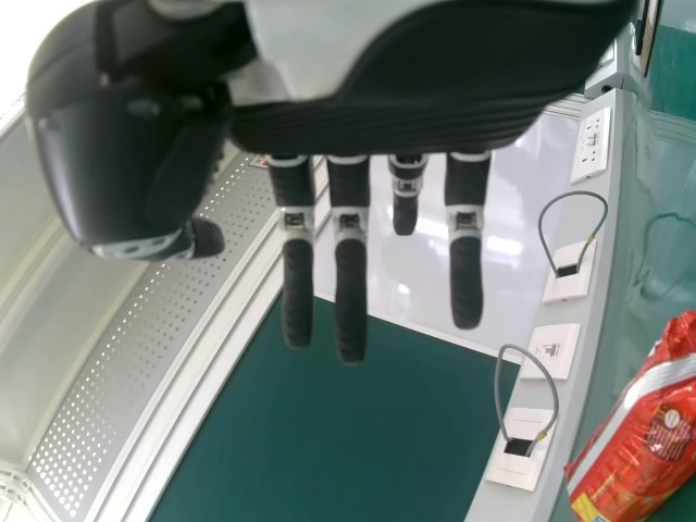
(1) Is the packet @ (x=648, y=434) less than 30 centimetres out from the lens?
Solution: Yep.
